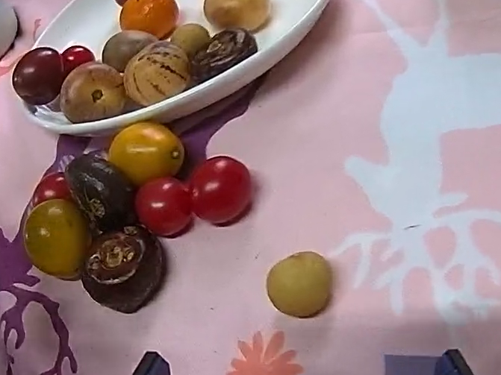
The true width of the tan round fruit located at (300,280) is 1 inch.
